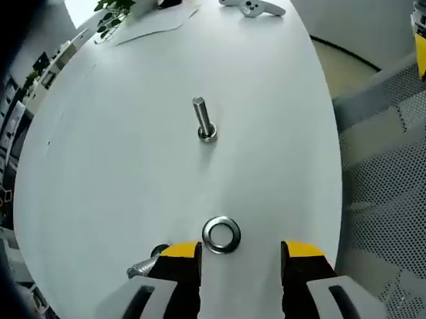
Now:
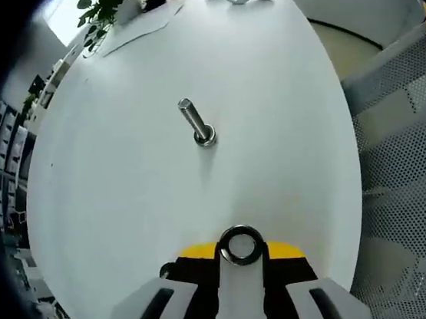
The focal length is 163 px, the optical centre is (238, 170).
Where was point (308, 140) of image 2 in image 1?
[298, 147]
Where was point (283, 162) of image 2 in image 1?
[274, 164]
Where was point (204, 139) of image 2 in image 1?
[206, 135]
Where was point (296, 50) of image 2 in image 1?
[297, 66]
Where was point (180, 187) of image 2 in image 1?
[178, 176]
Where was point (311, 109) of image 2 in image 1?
[303, 121]
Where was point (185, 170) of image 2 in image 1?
[184, 162]
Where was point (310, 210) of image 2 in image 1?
[294, 209]
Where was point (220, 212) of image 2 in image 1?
[213, 202]
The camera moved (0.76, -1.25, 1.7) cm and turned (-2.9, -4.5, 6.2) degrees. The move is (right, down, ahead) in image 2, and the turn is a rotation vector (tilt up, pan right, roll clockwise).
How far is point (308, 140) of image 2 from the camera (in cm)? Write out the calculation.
Match in image 1: (298, 147)
Lens distortion: too large to triangulate
Estimated depth ~ 15.4 cm
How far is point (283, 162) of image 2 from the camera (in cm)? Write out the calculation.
Match in image 1: (274, 164)
Lens distortion: small
With the camera's turn undone = (274, 164) rotated by (2.9, 4.5, -6.2) degrees = (286, 151)
Shift in y = 151 - 162 = -11 px
Pixels from centre = 151 - 170 = -19 px
Depth = (focal length * move down - pixels from centre * move ahead) / shift = (163 * (-1.25) - (-19) * 1.7) / (-11) = (-203.75 - (-32.3)) / (-11) = -171.45 / (-11) = 15.6 cm
